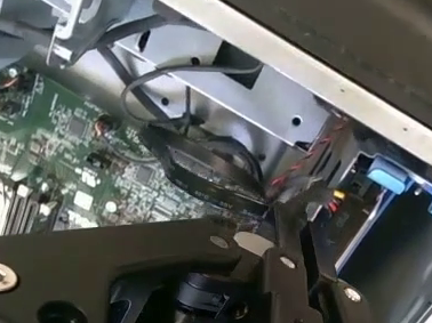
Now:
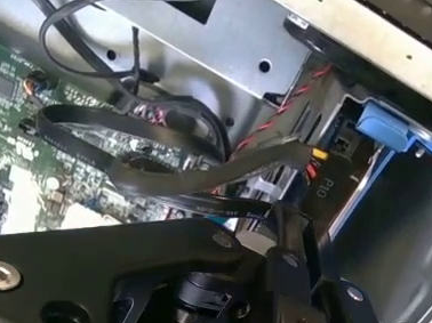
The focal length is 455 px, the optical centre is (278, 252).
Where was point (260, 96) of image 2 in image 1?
[291, 143]
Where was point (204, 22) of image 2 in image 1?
[250, 87]
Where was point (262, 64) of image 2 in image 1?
[294, 119]
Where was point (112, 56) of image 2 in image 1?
[166, 102]
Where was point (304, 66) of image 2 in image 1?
[327, 123]
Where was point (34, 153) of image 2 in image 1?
[97, 181]
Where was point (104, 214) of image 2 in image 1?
hidden
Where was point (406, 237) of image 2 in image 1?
[409, 258]
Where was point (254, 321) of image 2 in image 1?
on the gripper
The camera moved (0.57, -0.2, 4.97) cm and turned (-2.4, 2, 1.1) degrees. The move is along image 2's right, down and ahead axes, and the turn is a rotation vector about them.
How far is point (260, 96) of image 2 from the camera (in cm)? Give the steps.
Same point in image 1: (291, 143)
Lens distortion: small
Without the rotation = (291, 143) rotated by (2.4, -2, -1.1) degrees = (273, 123)
Shift in y = 123 - 96 = 27 px
Pixels from centre = 123 - 252 = -129 px
Depth = (focal length * move down - pixels from centre * move ahead) / shift = (455 * (-0.2) - (-129) * 4.97) / 27 = (-91 - (-641.13)) / 27 = 550.13 / 27 = 20.4 cm
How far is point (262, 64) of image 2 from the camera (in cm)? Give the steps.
Same point in image 1: (294, 119)
Lens distortion: small
Without the rotation = (294, 119) rotated by (2.4, -2, -1.1) degrees = (275, 98)
Shift in y = 98 - 64 = 34 px
Pixels from centre = 98 - 252 = -154 px
Depth = (focal length * move down - pixels from centre * move ahead) / shift = (455 * (-0.2) - (-154) * 4.97) / 34 = (-91 - (-765.38)) / 34 = 674.38 / 34 = 19.8 cm
